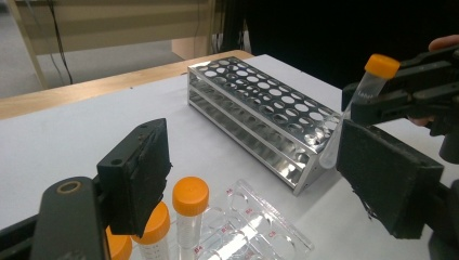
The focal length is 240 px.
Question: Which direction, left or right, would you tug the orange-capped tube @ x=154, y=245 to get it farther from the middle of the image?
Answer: Left

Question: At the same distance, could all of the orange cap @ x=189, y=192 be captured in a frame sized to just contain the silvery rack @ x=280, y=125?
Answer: Yes

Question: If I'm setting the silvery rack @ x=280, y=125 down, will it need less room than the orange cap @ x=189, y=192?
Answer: No

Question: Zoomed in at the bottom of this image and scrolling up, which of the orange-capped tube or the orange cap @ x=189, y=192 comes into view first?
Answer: The orange-capped tube

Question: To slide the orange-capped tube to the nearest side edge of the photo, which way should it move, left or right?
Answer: Left

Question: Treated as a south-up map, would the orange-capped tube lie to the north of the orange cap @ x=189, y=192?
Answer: Yes

